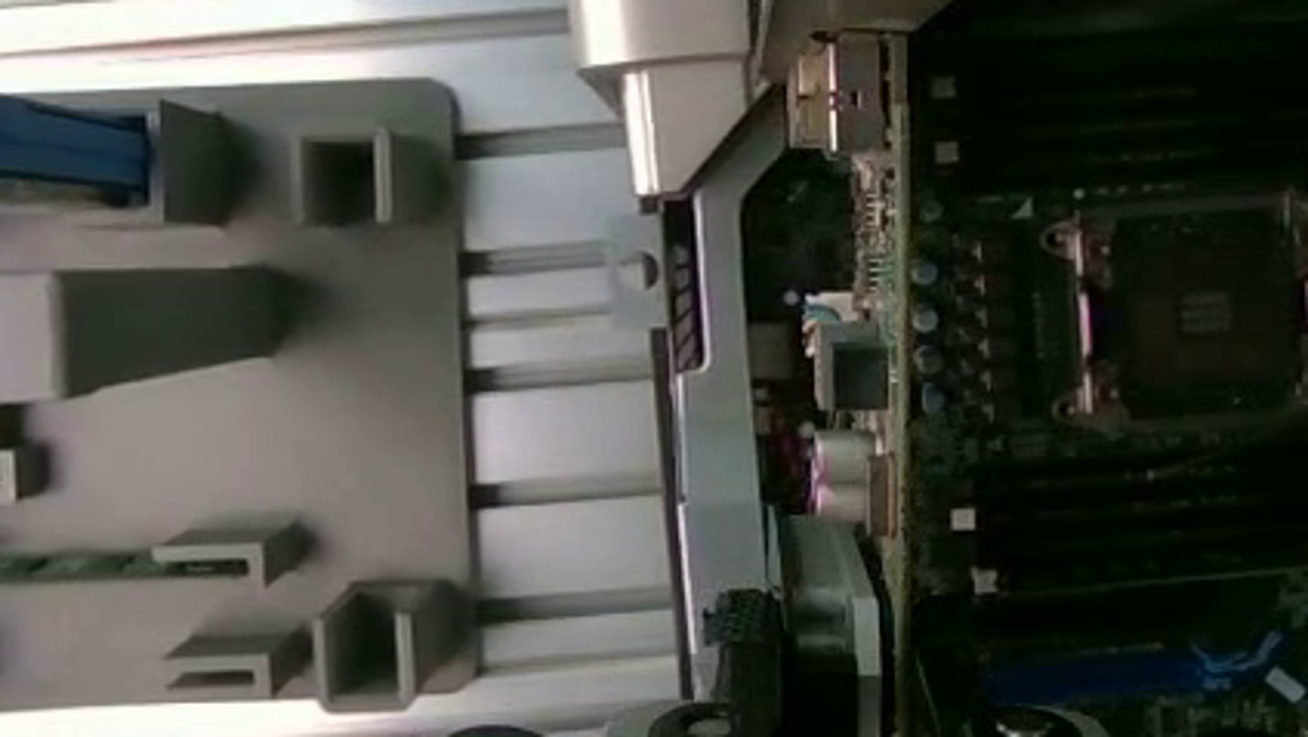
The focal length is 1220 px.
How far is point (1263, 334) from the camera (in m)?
0.40
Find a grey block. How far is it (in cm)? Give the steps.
Position in the image: (69, 334)
Edges: (110, 268), (116, 382)
Span in the image = √((116 − 110)² + (382 − 268)²) = 114 px
Actual span ≈ 2.8 cm
Depth = focal length × actual span ÷ span in the image = 1220 × 2.8 ÷ 114 = 30.0 cm
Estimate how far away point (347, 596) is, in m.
0.40
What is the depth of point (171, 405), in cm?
40.9
